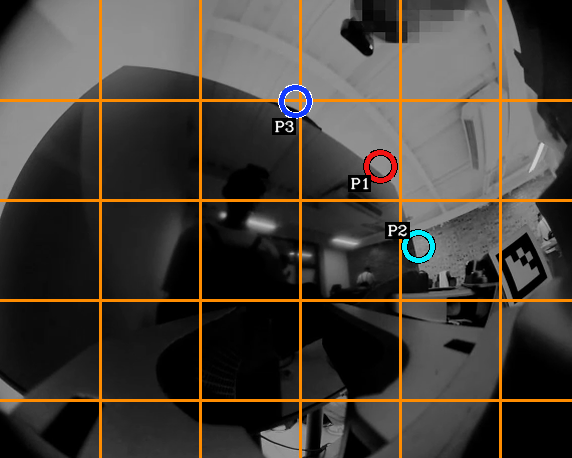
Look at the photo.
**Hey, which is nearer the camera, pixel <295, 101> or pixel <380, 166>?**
pixel <295, 101>

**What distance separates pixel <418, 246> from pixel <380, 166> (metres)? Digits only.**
3.21

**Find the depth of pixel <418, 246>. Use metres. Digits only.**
3.61

